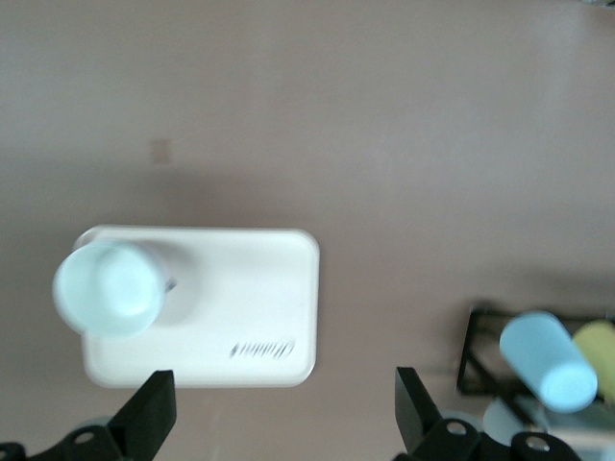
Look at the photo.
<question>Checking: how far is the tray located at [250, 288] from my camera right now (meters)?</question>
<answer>0.500 meters</answer>
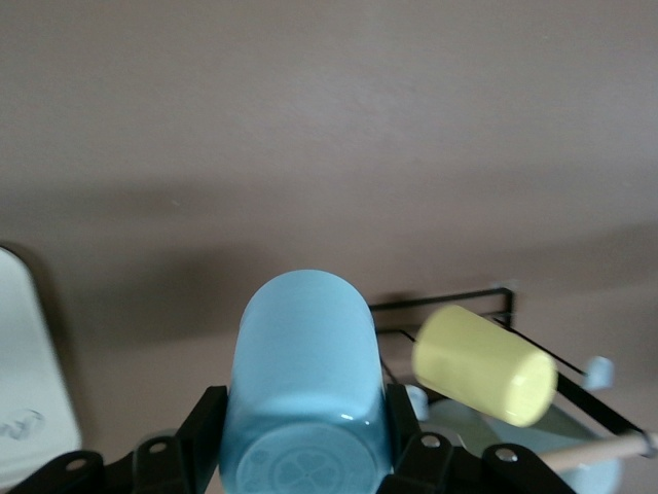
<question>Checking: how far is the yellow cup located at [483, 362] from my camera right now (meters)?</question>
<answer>0.284 meters</answer>
